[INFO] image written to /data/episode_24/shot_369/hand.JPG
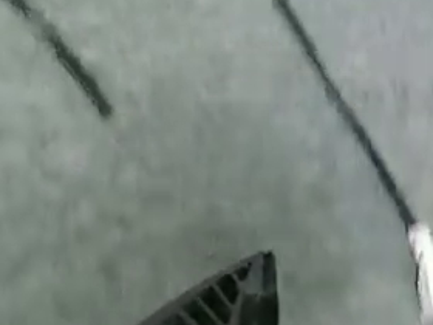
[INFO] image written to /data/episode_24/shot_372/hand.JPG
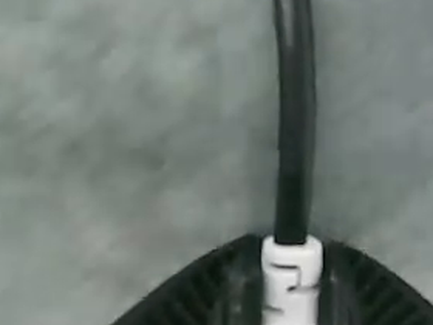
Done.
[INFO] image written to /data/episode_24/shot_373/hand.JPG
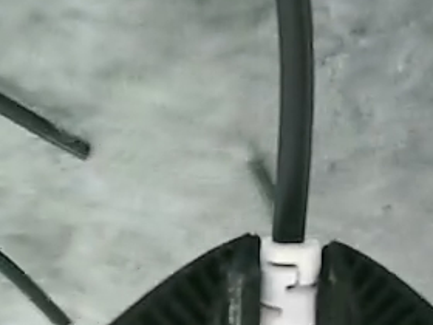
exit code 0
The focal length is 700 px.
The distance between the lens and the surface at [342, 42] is 0.16 m.
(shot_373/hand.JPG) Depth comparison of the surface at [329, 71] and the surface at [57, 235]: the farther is the surface at [57, 235].
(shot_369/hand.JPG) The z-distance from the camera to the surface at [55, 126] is 0.27 m.
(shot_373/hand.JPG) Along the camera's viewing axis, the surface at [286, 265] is 0.12 m out.
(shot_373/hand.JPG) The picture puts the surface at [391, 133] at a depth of 0.18 m.
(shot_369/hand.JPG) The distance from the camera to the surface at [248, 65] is 0.31 m.
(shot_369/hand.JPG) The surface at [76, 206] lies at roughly 0.26 m from the camera.
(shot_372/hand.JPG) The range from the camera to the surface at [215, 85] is 0.11 m.
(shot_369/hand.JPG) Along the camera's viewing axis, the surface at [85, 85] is 0.27 m out.
